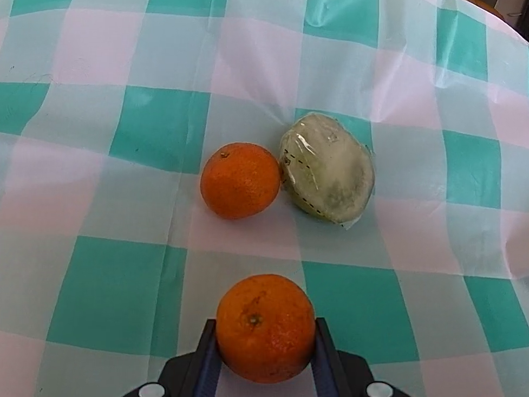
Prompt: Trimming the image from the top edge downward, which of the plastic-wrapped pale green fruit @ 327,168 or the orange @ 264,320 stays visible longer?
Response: the orange

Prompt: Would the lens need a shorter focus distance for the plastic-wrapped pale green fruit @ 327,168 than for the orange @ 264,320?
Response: no

